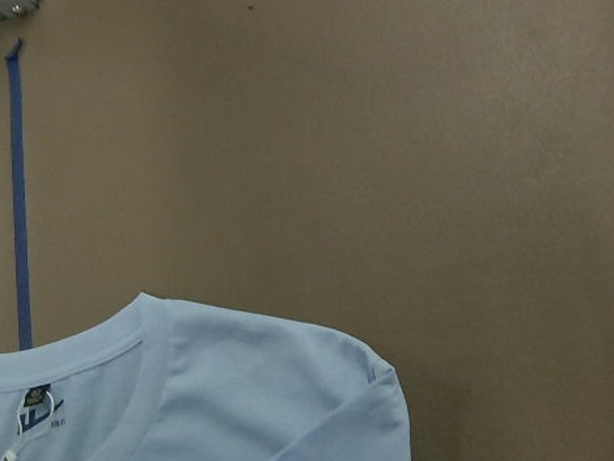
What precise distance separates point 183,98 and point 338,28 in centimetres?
11.0

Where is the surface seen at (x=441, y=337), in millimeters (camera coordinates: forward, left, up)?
(325, -73, -58)

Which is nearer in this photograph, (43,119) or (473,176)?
(473,176)

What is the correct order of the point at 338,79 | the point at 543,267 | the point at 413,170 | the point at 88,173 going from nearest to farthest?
1. the point at 543,267
2. the point at 413,170
3. the point at 338,79
4. the point at 88,173

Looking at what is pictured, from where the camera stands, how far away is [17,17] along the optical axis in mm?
456

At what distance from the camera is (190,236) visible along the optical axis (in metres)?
0.38

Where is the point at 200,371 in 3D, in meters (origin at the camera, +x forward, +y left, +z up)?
(0.352, 0.063, -0.083)

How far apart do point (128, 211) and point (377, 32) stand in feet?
0.64

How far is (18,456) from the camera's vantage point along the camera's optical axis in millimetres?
370

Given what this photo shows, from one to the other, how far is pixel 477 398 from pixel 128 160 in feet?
0.86

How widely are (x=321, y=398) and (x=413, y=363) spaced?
0.05m

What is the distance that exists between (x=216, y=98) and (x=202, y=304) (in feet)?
0.44

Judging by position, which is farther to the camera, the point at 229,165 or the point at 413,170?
the point at 229,165

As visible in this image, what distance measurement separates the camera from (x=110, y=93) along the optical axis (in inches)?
16.53

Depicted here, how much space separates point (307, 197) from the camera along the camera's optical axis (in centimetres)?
36.4

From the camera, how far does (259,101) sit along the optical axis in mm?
388

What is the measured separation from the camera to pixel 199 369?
13.89 inches

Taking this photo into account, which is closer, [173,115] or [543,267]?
[543,267]

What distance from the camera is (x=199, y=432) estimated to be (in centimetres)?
34.4

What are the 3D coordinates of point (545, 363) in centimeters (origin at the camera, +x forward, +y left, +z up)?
(30.8, -12.2, -6.8)

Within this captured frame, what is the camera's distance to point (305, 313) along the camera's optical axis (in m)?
0.35

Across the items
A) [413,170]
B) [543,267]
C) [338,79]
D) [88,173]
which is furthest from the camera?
[88,173]

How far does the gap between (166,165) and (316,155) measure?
100 millimetres
